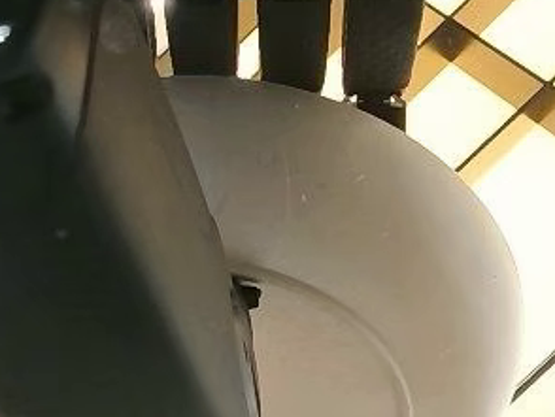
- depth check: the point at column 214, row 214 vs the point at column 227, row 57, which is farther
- The point at column 227, row 57
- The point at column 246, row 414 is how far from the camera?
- Approximately 8.5 cm
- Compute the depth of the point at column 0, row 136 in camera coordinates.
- Approximately 5.0 cm
